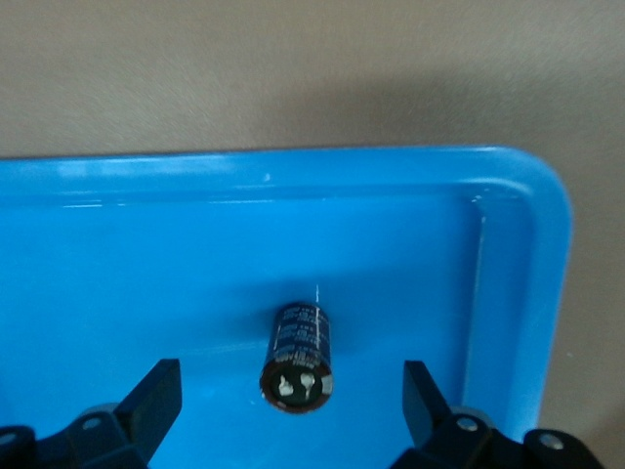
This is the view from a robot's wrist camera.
Prompt: Estimate the camera's range to the point at <33, 387>. Tell me briefly.
Response: 21.1cm, roughly.

Prompt: Is the point at <322, 341> more than 30cm from where the picture was taken? Write 1 for yes and 0 for no.
Response: 0

Prompt: Where along the depth axis is the capacitor, counting from the camera? Answer in a sentence.
Response: That's 15.8cm.

